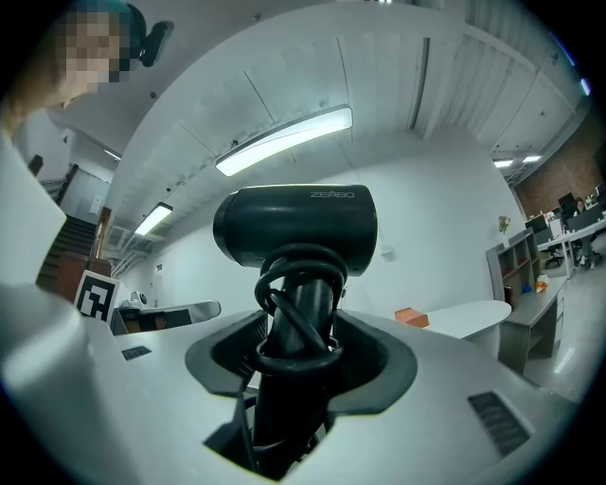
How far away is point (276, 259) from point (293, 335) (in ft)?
0.173

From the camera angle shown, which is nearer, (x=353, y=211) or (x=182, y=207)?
(x=353, y=211)

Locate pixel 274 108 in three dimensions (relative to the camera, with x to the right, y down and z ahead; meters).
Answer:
(-0.249, -1.132, 0.964)

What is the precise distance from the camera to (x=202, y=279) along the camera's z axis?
1.631m

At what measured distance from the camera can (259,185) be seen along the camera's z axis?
5.479 ft

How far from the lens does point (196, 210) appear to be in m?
2.022

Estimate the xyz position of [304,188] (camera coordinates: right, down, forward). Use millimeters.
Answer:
(1, -40, 108)

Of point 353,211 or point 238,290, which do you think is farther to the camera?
point 238,290

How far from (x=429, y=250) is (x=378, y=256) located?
1.478ft

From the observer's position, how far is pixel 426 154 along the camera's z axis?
44.25 inches

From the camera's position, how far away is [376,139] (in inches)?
52.96

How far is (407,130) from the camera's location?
4.068 feet

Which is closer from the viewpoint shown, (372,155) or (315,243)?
(315,243)

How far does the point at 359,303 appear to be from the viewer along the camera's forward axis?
853mm

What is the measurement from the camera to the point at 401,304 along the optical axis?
3.066 ft

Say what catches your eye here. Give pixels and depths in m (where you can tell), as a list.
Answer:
- cord (295, 312)
- orange-brown box (412, 316): 0.723 m
- white curved table (472, 316)
- black hair dryer (295, 226): 0.099 m

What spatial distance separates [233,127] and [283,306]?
1561mm

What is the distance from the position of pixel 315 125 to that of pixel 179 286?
270.8 centimetres
